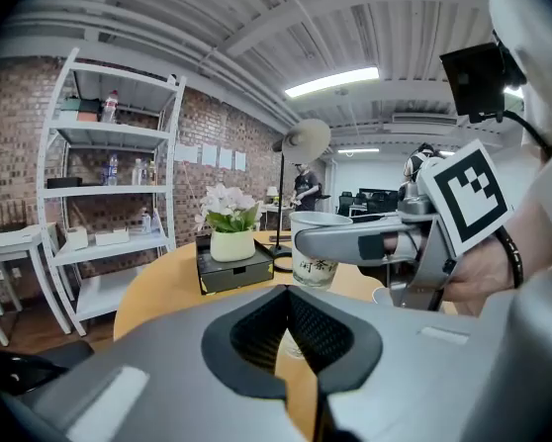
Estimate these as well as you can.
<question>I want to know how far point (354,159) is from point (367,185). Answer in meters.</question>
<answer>The distance is about 1.04 m.</answer>
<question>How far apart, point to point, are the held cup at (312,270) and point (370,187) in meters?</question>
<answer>They're about 5.55 m apart.</answer>
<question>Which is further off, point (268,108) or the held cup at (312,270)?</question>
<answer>I think point (268,108).</answer>
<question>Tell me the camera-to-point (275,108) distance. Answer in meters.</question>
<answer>I'd say 2.17 m.</answer>
